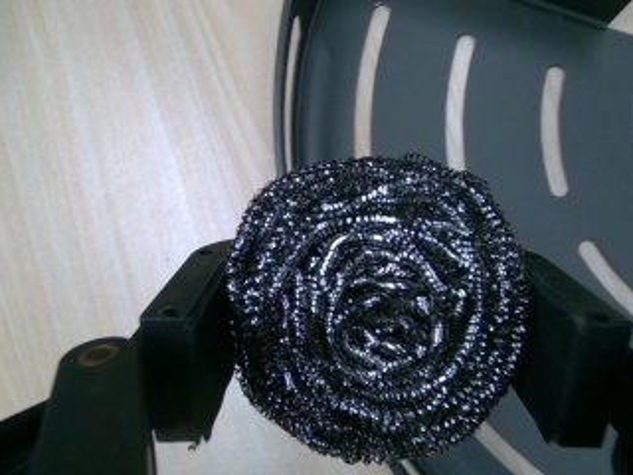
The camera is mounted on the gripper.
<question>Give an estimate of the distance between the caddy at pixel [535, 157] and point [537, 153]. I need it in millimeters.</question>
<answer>2 millimeters</answer>
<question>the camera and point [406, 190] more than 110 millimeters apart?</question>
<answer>Nope</answer>
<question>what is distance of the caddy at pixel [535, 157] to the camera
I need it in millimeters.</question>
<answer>183 millimeters</answer>
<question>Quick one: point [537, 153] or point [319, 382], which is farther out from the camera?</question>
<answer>Point [537, 153]</answer>
